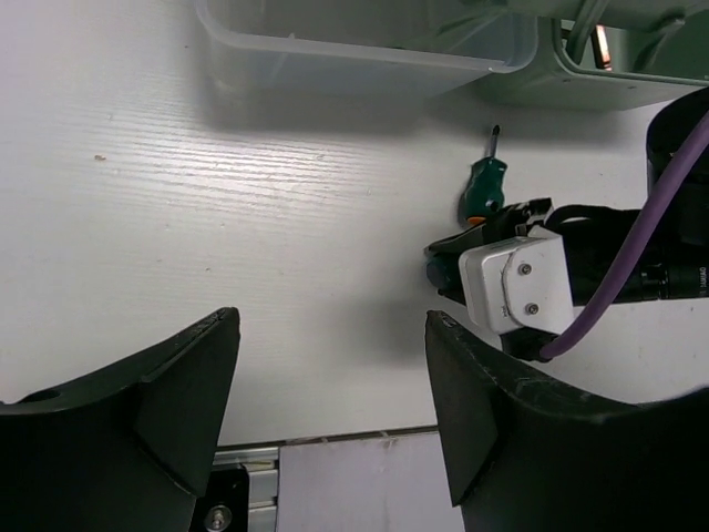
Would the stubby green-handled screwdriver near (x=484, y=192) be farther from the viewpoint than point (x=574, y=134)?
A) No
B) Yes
A
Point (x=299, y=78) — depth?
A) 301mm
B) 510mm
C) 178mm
A
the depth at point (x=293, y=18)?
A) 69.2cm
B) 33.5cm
B
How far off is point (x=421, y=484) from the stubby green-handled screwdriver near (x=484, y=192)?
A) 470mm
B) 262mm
B
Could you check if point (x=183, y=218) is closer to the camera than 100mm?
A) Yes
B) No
B
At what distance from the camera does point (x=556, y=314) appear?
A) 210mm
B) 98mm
A
